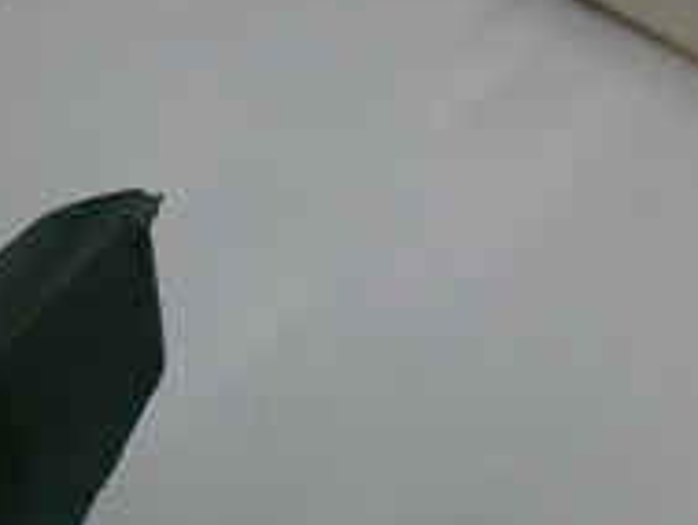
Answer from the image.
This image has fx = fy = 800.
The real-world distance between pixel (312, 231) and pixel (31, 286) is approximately 20.8cm.
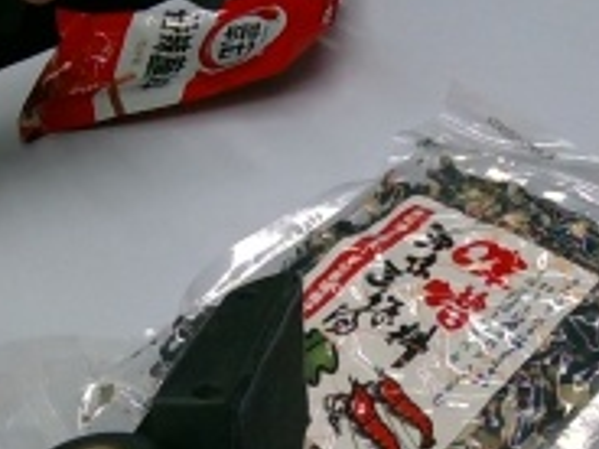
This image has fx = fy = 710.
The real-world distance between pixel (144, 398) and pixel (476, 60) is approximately 27.6cm.
